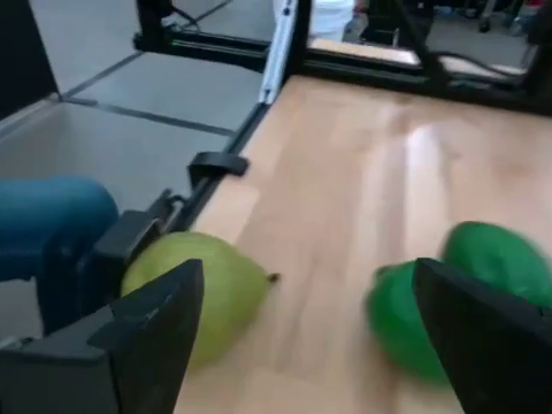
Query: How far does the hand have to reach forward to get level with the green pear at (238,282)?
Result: 98 mm in the pointing direction.
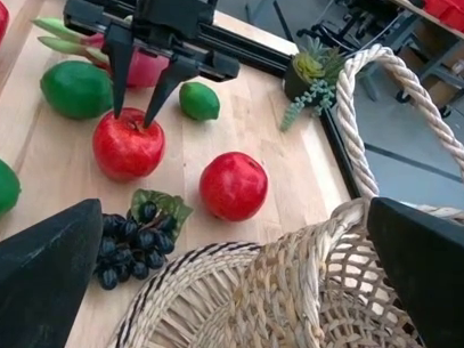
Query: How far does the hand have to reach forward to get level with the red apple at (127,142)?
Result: 261 mm in the pointing direction.
